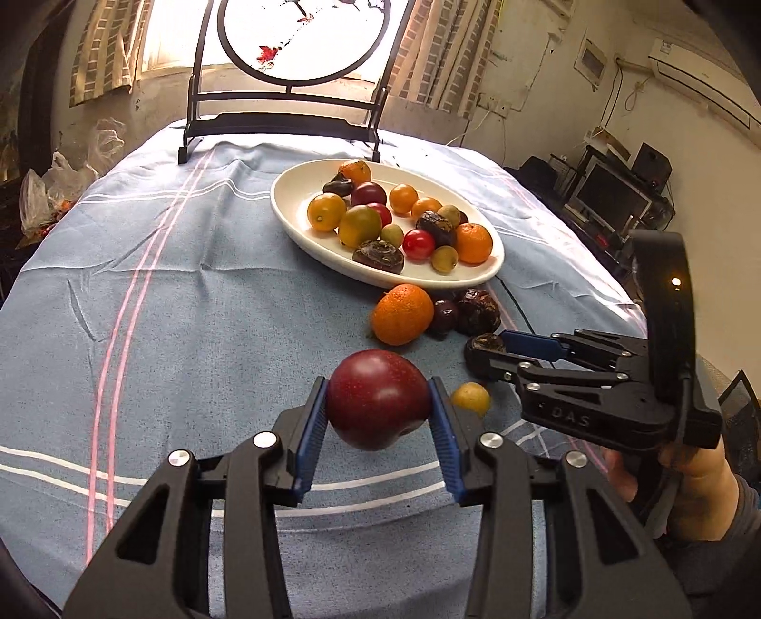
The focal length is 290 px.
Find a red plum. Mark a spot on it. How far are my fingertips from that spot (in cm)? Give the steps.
Where the fingertips would meet: at (376, 389), depth ≈ 13.1 cm
Red plum: at (377, 398), depth ≈ 10.0 cm
Ahead = object depth - fingertip depth = 10.0 - 13.1 = -3.1 cm
Right of the fingertips ≈ 0.0 cm
Down from the fingertips ≈ -0.5 cm
Distance = √(ahead² + right² + down²) = √((-3.1)² + 0.0² + (-0.5)²) = 3.1 cm
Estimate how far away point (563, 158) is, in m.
1.244
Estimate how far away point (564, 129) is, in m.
1.165
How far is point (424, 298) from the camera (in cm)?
19.2
